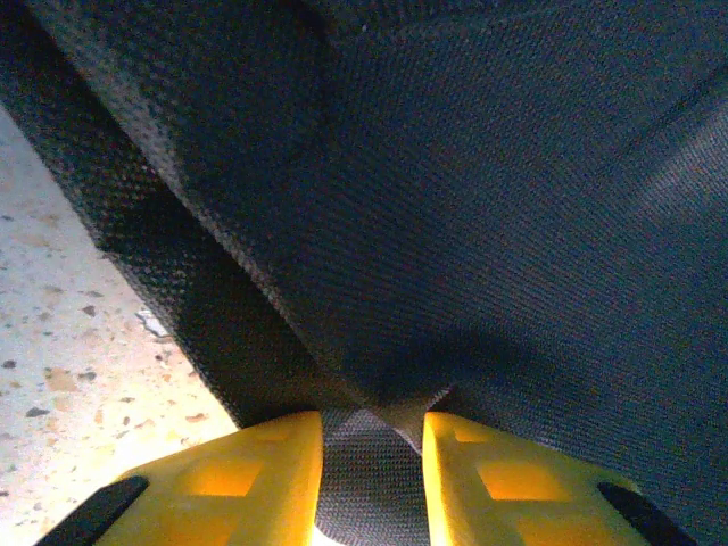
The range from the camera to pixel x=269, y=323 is 3.1 in.
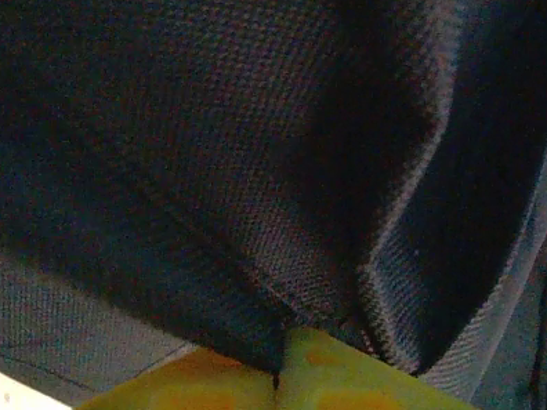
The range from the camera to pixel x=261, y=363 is 3.1 in.
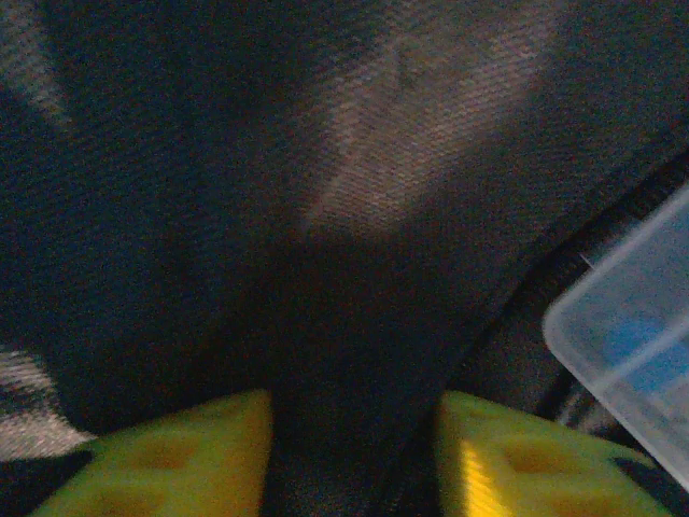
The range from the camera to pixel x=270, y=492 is 3.9 in.
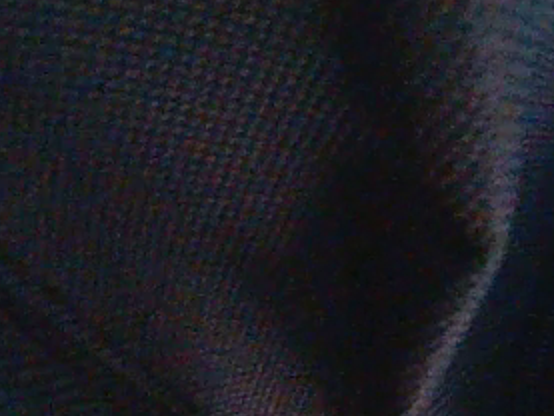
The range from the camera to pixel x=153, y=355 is 3.5 in.
